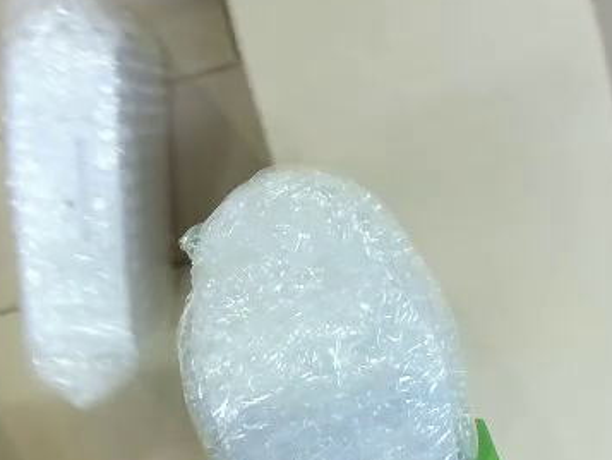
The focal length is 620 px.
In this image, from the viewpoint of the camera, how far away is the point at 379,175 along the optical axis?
0.677 ft

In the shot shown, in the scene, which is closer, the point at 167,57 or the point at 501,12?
the point at 501,12

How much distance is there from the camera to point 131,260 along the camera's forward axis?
0.799 ft

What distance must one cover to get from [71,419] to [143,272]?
0.144 m

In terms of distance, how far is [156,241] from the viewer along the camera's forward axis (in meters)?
0.278

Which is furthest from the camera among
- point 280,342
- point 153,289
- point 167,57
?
point 167,57

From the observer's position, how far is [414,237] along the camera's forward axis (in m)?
0.210

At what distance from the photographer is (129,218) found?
0.241 m

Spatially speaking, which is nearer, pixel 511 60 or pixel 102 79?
pixel 511 60

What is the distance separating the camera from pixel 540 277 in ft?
0.691

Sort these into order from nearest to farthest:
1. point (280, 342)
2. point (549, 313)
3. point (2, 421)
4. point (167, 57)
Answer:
point (280, 342), point (549, 313), point (167, 57), point (2, 421)

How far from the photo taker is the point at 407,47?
19.7cm

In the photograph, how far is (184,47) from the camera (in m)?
0.297

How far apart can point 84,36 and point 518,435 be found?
229 millimetres

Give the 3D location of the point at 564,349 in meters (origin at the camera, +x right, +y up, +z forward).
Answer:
(0.097, -0.044, 0.216)

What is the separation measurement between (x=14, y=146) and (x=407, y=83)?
153 mm

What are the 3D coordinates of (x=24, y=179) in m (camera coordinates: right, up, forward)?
(-0.113, 0.022, 0.232)

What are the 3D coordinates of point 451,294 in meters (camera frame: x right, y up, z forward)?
(0.051, -0.022, 0.214)

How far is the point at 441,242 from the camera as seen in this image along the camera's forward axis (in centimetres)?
21.0

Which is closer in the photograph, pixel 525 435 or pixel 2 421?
pixel 525 435

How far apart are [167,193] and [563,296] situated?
0.620 ft

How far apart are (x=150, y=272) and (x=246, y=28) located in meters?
0.121

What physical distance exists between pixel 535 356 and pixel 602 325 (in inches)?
1.13
